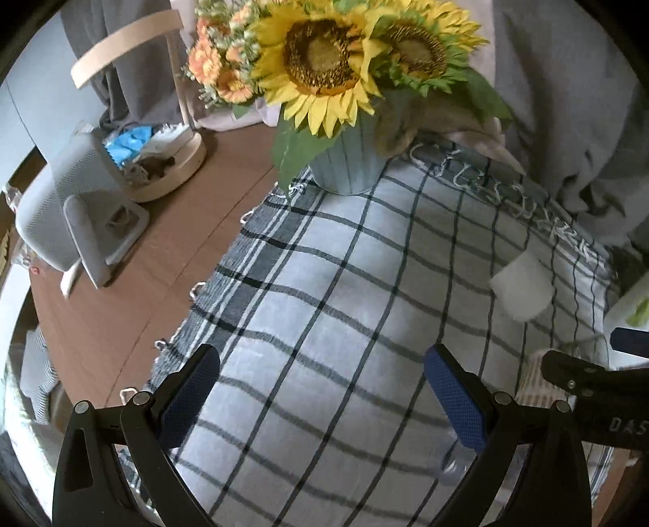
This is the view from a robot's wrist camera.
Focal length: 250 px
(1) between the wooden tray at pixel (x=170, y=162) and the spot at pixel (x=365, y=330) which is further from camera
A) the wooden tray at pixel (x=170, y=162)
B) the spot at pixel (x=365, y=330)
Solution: A
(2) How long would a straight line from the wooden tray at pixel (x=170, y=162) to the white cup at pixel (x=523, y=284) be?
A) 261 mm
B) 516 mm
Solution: B
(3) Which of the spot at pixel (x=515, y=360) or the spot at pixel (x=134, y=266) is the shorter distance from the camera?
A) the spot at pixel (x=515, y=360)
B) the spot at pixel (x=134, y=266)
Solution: A
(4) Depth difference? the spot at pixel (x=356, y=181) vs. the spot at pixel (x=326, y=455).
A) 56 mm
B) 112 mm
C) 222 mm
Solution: B
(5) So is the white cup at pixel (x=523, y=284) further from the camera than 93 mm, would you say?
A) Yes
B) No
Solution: A
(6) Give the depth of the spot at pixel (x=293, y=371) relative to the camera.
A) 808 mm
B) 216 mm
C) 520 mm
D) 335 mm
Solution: B
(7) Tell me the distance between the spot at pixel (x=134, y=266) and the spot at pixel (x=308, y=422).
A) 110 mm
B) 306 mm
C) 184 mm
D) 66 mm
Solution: B
